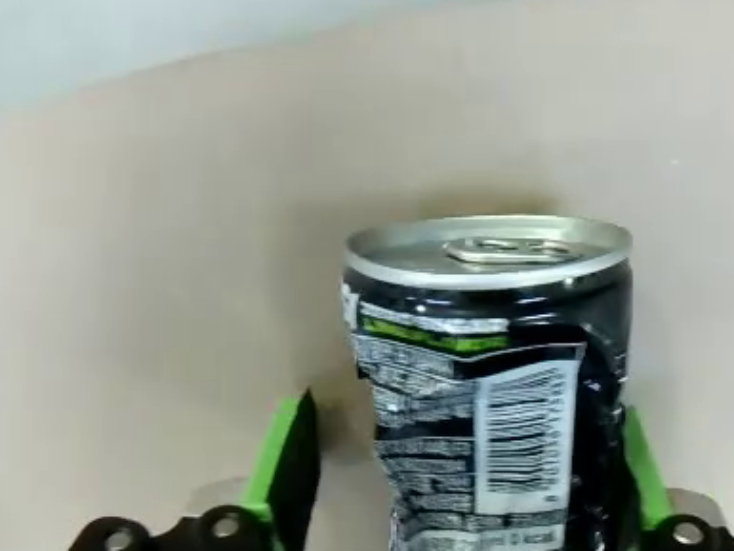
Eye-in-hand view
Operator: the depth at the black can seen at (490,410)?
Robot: About 10.7 centimetres.
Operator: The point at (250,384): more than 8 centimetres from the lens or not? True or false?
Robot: True.
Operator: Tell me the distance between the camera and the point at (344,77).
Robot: About 13.1 centimetres.
